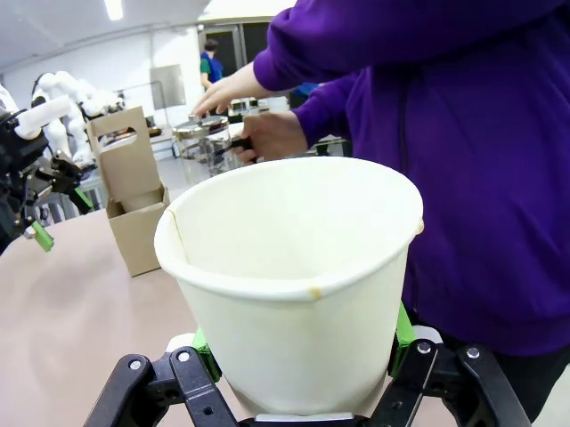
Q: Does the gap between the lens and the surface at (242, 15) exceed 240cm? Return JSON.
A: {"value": true}
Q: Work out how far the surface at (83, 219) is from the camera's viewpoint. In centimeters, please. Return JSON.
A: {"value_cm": 68}
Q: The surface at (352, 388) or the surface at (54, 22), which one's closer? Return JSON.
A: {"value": "surface at (352, 388)"}
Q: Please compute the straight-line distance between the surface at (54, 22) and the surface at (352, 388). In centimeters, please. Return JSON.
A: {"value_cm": 525}
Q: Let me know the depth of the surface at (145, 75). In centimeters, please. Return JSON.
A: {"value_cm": 520}
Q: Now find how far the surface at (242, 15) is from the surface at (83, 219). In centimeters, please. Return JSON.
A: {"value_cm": 596}
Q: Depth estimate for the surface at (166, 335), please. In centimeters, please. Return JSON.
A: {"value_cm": 31}
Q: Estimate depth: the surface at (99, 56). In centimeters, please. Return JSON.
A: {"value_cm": 473}
